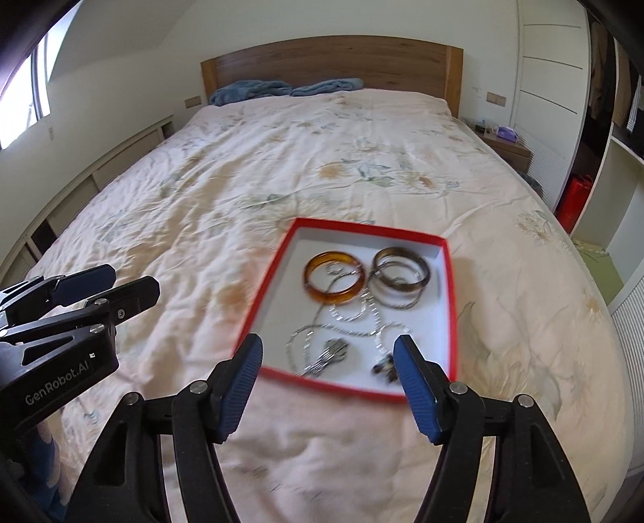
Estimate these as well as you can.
Checking: how far is the point at (340, 422) from my camera right now?
Answer:
0.193 m
Checking: how far is the point at (511, 361) from my camera right now?
Answer:
0.207 m
Checking: how far is the point at (221, 299) from my camera right now?
Answer:
0.293 m
